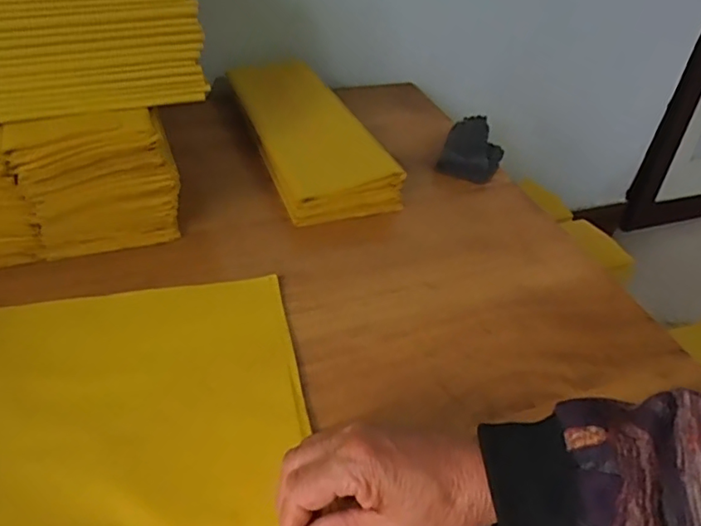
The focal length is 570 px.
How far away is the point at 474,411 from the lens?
435mm

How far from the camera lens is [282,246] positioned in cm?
57.3

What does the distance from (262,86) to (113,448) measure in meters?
0.489

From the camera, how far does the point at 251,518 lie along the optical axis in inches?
13.99

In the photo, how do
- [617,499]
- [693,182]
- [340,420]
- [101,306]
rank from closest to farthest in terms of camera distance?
[617,499] < [340,420] < [101,306] < [693,182]

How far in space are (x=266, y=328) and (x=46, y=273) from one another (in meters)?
0.222

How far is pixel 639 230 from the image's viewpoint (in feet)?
4.701

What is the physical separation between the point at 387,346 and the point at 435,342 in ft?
0.138

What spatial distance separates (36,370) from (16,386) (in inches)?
0.68

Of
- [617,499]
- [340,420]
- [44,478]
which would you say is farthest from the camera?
[340,420]

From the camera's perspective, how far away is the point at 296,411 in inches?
16.48

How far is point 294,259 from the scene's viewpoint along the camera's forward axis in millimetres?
559

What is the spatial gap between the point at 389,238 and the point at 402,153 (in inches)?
6.94

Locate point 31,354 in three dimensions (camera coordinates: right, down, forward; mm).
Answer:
(-243, 70, 434)

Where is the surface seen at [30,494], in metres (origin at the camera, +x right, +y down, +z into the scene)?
(-0.199, 0.144, 0.354)

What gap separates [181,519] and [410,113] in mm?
615

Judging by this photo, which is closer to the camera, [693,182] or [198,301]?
[198,301]

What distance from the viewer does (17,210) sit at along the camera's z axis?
1.609 feet

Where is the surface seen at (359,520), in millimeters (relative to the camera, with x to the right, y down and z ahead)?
(5, 136, 301)

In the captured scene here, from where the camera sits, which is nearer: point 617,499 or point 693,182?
point 617,499

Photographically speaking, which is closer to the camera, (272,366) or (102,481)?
(102,481)

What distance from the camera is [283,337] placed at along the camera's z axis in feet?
1.556

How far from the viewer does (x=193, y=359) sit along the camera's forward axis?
0.445m
